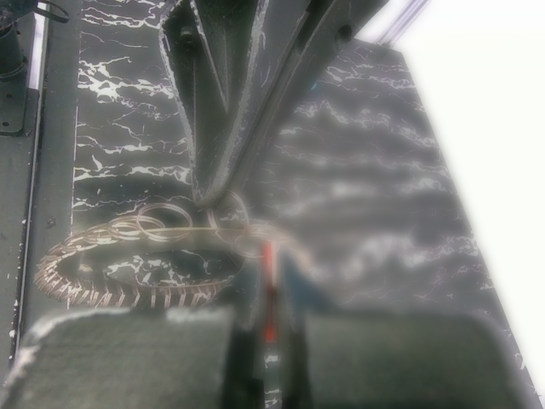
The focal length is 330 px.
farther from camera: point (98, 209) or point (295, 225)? point (295, 225)
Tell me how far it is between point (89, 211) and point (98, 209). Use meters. 0.009
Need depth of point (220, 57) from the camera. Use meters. 0.127
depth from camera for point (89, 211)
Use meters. 0.385
